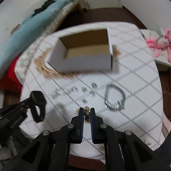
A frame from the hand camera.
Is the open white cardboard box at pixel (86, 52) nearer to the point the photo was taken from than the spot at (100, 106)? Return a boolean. False
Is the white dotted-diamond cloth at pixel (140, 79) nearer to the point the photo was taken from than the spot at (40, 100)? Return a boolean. False
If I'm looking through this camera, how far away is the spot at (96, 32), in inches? ~8.9in
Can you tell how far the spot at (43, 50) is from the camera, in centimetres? ~37.5cm
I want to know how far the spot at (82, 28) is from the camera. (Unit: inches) ~13.6in
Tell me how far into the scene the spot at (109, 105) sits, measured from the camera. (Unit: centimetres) ~19.7cm
